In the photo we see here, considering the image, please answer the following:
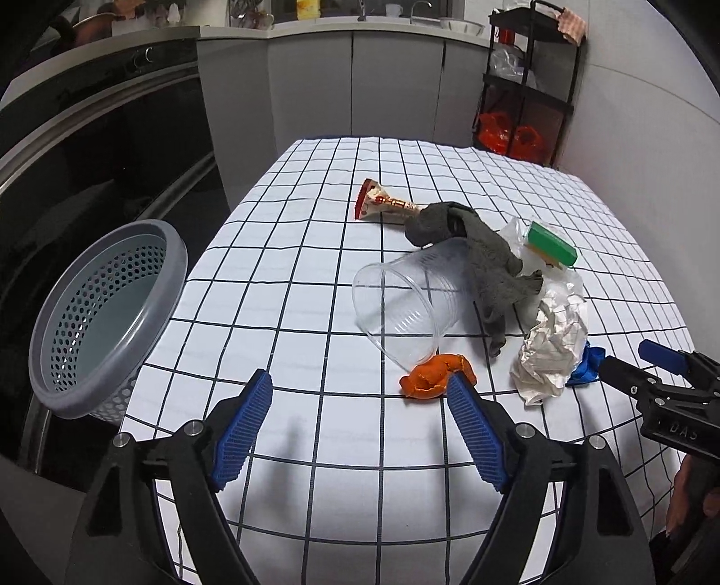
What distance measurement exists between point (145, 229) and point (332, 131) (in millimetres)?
1004

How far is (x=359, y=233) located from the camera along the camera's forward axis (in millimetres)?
275

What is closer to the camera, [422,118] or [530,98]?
[530,98]

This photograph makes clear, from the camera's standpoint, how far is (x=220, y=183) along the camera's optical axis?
0.71 m

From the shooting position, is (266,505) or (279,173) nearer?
(266,505)

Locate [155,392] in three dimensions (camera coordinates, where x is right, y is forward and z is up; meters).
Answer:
(-0.154, 0.157, -0.068)

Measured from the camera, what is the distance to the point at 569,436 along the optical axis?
0.456 feet

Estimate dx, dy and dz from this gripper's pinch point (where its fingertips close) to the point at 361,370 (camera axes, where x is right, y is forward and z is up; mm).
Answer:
(1, 50, -11)

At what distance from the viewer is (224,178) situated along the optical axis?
79.9 centimetres

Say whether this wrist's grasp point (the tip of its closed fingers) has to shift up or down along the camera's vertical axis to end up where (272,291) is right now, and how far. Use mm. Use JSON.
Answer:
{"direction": "up", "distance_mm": 43}

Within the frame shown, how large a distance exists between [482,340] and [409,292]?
0.233 feet

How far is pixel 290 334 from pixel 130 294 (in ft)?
1.09

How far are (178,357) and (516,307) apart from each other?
28.0 cm

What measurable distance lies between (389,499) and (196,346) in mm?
173

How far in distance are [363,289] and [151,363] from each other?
0.619 ft

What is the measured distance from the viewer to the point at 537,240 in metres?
0.19

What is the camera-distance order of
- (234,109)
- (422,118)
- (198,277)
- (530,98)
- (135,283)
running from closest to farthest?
(198,277) → (135,283) → (530,98) → (234,109) → (422,118)

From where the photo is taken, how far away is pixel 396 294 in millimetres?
223

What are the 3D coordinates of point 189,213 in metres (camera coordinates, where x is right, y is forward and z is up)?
(-0.448, 0.597, 0.232)

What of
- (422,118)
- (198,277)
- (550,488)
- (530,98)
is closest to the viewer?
(550,488)

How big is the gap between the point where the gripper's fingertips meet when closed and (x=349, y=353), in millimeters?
59

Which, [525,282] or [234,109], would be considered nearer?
[525,282]

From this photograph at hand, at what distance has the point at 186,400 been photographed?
0.514 ft

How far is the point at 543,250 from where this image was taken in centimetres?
19.1

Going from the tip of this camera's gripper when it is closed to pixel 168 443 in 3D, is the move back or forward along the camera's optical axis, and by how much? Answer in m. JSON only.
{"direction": "back", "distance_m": 0.070}

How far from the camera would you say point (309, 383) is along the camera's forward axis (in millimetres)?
173

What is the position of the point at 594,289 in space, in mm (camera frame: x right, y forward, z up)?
(270, 234, 14)
